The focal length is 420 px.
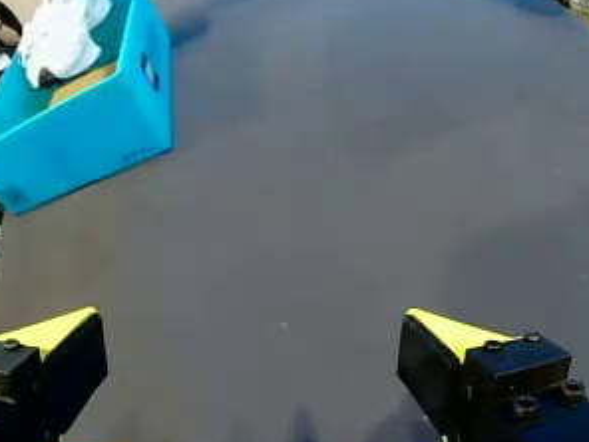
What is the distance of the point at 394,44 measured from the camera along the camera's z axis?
0.554m

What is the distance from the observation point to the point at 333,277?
0.388 meters

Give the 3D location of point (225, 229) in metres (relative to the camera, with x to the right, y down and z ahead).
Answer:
(-0.074, 0.010, 0.454)

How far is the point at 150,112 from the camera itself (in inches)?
20.36

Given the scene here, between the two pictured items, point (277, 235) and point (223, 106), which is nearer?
point (277, 235)

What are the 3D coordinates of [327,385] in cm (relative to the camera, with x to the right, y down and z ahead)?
(2.9, 13.7, 33.2)

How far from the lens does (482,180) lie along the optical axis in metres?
0.396

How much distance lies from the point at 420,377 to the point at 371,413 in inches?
9.27

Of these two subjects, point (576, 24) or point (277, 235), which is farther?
point (576, 24)

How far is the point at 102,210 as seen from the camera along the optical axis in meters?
0.529

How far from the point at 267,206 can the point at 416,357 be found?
1.174 feet

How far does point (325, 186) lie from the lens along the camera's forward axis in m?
0.450

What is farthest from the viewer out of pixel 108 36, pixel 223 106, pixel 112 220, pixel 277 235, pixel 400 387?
pixel 108 36

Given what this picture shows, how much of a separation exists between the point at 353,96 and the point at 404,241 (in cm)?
22.1

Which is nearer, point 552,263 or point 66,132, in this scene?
point 552,263

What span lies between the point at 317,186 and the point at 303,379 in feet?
0.675

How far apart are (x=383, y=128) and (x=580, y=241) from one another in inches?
10.09

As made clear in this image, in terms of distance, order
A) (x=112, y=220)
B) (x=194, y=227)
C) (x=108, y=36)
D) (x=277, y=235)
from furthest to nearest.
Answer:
(x=108, y=36) > (x=112, y=220) > (x=194, y=227) > (x=277, y=235)

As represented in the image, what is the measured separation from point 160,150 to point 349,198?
279 millimetres

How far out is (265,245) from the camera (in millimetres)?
427

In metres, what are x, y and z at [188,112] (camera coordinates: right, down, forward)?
(-0.158, -0.160, 0.598)

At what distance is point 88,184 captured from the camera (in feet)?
1.856

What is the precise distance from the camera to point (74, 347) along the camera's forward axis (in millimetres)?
90
